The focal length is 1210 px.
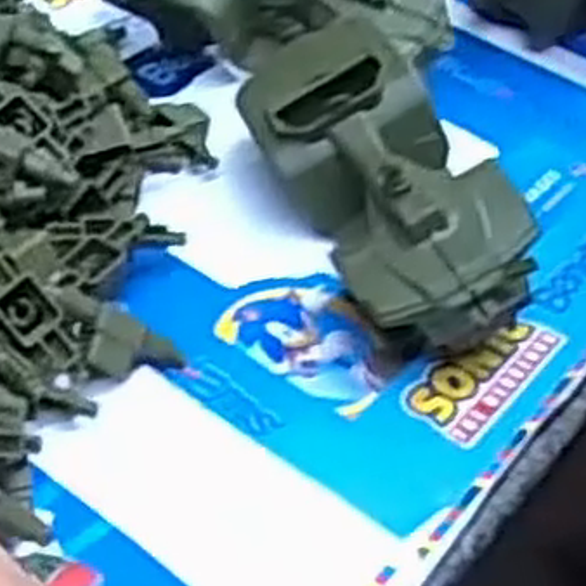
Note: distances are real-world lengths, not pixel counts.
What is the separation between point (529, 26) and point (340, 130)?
23.2 centimetres

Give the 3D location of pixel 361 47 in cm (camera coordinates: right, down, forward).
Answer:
(3.1, -11.3, 56.7)

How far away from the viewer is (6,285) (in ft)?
1.47

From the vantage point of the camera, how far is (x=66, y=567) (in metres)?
0.42

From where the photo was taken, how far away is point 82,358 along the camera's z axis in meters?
0.46

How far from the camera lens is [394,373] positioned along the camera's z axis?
51.6 centimetres

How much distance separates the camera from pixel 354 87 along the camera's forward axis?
1.832 feet

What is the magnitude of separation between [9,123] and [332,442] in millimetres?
192

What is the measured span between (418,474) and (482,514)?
2.8 cm

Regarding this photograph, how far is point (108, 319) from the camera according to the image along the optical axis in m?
0.47

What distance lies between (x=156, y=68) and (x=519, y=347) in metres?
0.26

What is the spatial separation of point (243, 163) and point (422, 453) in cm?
18.2

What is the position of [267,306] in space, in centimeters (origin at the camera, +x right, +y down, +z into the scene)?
(-1.1, 0.6, 53.6)

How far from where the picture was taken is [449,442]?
0.49 meters

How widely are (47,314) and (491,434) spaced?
0.18 meters

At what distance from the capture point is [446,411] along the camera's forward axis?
507 millimetres

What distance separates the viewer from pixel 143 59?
0.67 m

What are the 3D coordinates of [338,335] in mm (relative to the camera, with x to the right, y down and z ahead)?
(19, 18, 530)
